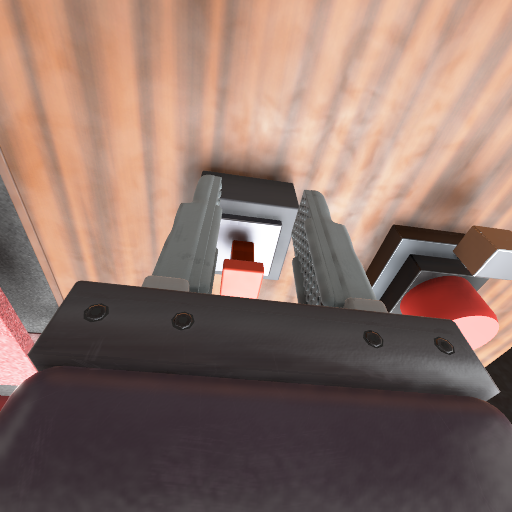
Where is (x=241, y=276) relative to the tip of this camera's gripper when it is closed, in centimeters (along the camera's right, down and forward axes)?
(-1.4, 4.4, 9.7)

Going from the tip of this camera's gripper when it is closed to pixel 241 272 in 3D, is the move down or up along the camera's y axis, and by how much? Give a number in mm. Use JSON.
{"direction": "down", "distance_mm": 40}

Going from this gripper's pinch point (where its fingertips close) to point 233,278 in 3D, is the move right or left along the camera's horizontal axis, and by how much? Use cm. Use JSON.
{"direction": "left", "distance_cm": 2.1}

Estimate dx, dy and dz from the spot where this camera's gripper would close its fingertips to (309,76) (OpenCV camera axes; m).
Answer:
(0.045, -0.131, 0.100)

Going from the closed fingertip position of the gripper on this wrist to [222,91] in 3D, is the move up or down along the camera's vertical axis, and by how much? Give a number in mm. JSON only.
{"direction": "up", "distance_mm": 122}

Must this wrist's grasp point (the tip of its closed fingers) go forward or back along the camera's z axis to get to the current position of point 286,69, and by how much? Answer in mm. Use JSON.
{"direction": "forward", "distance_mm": 96}

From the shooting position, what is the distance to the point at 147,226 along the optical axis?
0.350 meters

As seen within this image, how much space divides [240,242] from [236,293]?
5.2 centimetres

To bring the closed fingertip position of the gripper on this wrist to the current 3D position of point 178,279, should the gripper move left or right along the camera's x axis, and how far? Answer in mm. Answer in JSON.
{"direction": "left", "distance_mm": 24}

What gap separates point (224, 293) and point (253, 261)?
40 millimetres

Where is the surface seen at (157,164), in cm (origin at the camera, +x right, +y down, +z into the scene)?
(-10.3, -9.6, 30.0)

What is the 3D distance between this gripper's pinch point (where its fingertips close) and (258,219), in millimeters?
125

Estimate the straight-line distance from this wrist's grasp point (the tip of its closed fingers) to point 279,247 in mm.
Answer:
157

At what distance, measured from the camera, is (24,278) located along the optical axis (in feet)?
4.774

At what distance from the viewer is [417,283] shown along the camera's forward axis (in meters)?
0.339

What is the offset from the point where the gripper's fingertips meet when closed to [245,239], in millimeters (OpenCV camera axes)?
(-12, 10, 133)

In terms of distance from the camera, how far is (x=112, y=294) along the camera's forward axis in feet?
0.209

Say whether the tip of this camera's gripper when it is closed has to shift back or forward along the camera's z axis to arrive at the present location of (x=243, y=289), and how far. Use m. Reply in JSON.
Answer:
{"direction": "forward", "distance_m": 0.108}

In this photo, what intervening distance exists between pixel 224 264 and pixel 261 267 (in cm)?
3.2

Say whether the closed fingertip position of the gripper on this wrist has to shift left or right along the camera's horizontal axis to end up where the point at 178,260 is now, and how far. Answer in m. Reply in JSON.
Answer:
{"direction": "left", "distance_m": 0.026}
